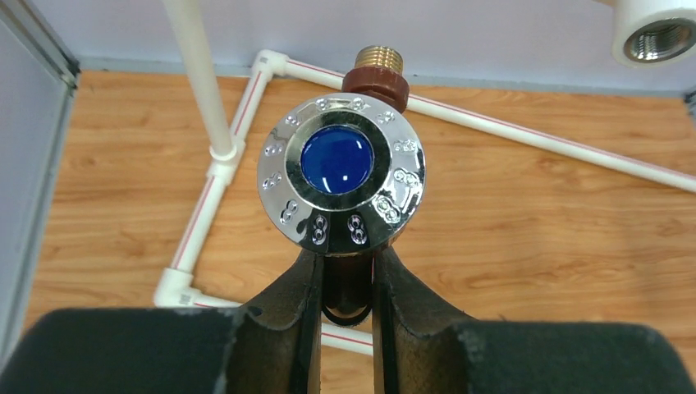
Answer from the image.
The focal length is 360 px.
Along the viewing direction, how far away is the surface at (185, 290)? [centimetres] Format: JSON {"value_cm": 41.0}
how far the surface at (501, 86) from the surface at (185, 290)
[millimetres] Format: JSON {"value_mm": 622}
